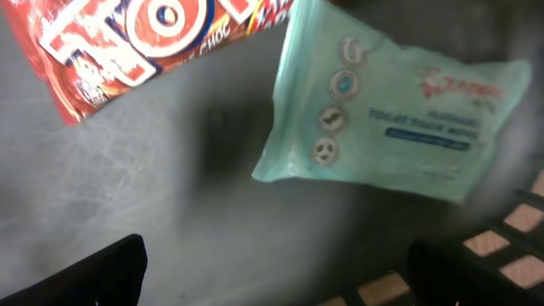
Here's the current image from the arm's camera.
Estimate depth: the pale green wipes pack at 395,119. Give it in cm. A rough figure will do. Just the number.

13

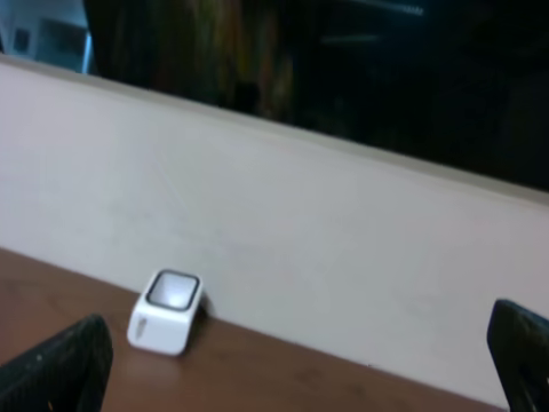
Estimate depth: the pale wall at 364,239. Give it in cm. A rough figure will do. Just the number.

63

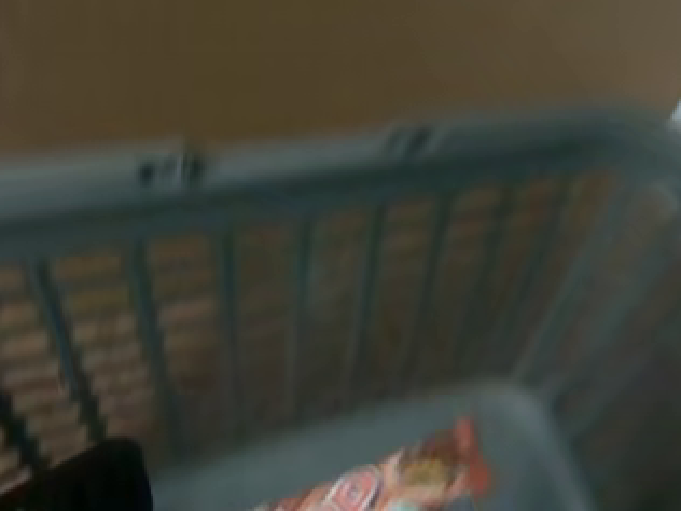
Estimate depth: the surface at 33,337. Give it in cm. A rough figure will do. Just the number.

34

